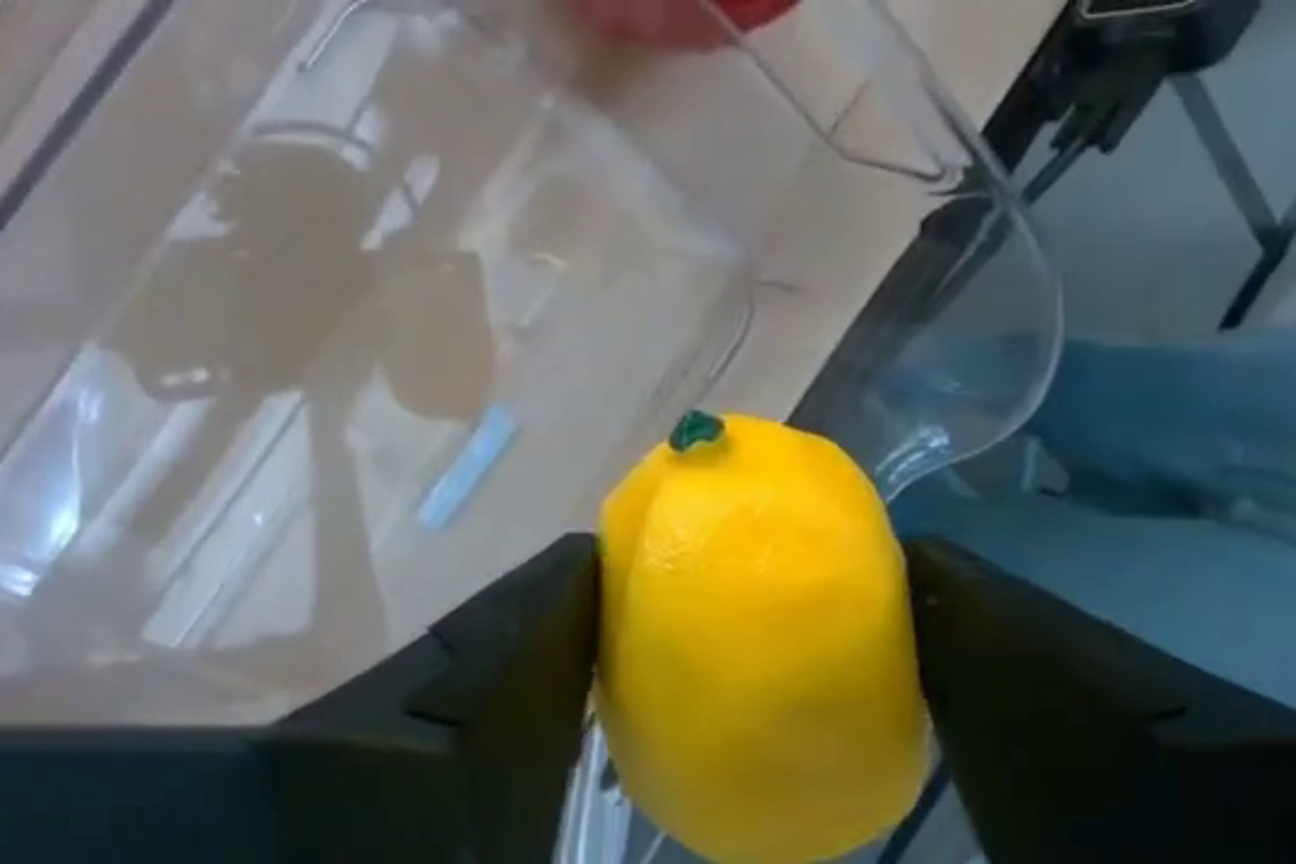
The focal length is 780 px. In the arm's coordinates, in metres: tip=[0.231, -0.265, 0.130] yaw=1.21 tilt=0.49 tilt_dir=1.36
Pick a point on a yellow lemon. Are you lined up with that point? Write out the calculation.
Yellow lemon: pixel (754, 637)
Going straight down, the gripper lands at: (760, 573)
Error right in the picture ≈ -0.013 m
Error up in the picture ≈ 0.004 m
Picture right, in the arm's axes = (cos(yaw), sin(yaw)) = (cos(1.21), sin(1.21)) = (0.353, 0.936)
Picture up, in the arm's axes = (-sin(yaw), cos(yaw)) = (-0.936, 0.353)
Move = error right × picture right + error up × picture up = -0.013 × (0.353, 0.936) + 0.004 × (-0.936, 0.353) = (-0.008, -0.011) m
New position = tip + move = (0.231, -0.265) + (-0.008, -0.011) = (0.223, -0.276) m
Length of the move = √((-0.008)² + (-0.011)²) = 0.014 m
Lined up (within 0.02 m)? 0.014 < 0.02, so yes
